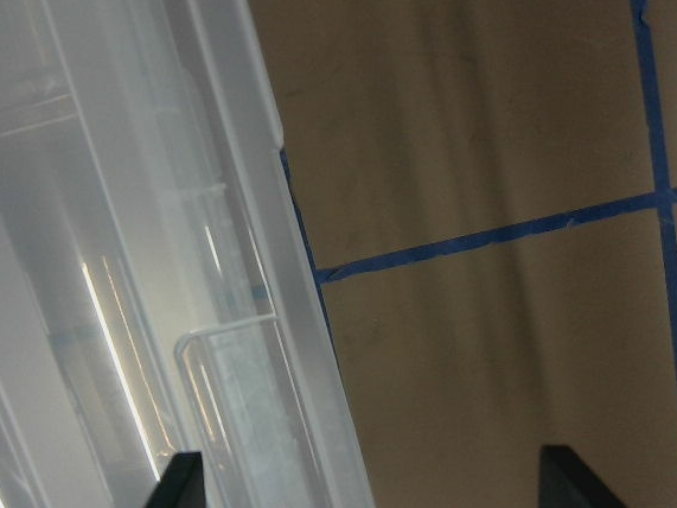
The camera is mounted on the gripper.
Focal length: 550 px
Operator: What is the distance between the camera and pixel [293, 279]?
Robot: About 218 millimetres
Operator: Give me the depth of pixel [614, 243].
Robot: About 371 millimetres
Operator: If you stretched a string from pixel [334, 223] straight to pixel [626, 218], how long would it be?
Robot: About 192 millimetres
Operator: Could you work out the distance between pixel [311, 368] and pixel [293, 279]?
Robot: About 37 millimetres
